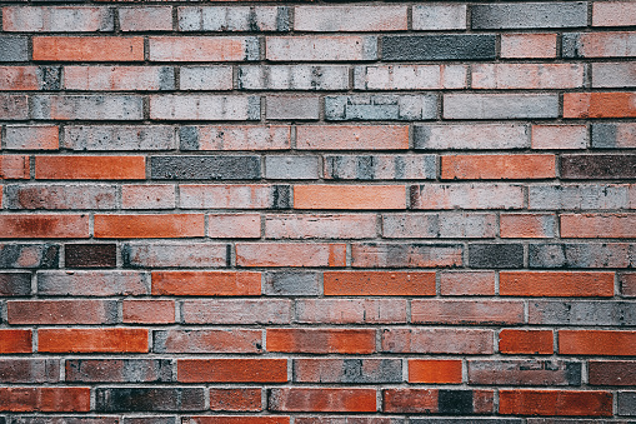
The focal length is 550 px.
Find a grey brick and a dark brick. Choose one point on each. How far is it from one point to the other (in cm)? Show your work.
Grey brick: pixel (119, 138), depth: about 118.3 cm
Dark brick: pixel (439, 46), depth: about 117.2 cm
Difference across the image: about 71.2 cm
Depth difference = 118.3 - 117.2 = 1.1 cm
Total distance = sqrt(difference across the image^2 + depth difference^2) = sqrt(71.2^2 + 1.1^2) = 71.2 cm
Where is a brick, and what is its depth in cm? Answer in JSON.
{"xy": [380, 108], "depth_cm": 117.6}
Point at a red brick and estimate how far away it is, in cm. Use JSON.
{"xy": [555, 284], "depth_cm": 117.1}
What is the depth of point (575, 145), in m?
1.165
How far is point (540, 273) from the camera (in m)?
1.174
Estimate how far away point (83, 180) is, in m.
1.183
